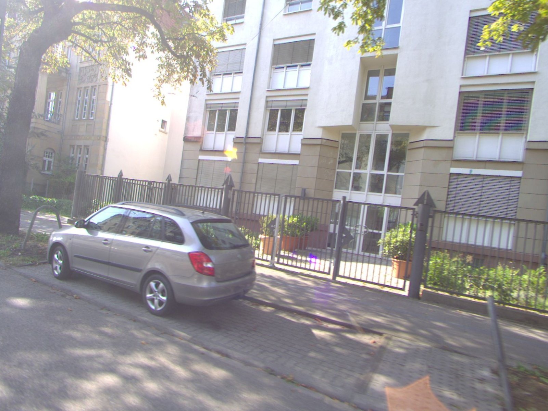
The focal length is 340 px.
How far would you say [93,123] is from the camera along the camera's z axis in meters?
22.5

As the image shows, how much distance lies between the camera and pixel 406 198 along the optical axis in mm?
13804

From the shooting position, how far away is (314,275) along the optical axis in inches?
349

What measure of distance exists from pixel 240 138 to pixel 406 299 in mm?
11905

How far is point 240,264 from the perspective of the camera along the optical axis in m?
5.13

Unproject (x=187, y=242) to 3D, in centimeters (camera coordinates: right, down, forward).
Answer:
(-121, 49, 464)

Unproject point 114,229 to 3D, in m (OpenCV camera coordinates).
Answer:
(-2.51, 0.36, 5.19)

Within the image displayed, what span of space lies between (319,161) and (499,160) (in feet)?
21.6

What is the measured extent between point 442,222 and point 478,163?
2.33 metres

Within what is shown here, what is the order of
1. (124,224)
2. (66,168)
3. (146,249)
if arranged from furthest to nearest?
(66,168)
(124,224)
(146,249)

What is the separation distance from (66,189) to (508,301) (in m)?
23.7

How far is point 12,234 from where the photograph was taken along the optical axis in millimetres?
8087

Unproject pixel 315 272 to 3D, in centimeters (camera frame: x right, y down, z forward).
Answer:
(108, 170, 896)

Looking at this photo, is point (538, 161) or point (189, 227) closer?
point (189, 227)

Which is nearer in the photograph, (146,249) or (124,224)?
(146,249)

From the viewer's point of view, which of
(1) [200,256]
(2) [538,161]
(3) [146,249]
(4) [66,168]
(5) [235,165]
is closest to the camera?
(1) [200,256]

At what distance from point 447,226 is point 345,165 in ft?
16.4

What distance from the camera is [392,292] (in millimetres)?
7913

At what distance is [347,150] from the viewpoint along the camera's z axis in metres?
16.6

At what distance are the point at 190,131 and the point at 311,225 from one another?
933 centimetres

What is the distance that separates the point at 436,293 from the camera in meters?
7.57

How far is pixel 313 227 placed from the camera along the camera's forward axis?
13.7m

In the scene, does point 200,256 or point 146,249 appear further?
point 146,249
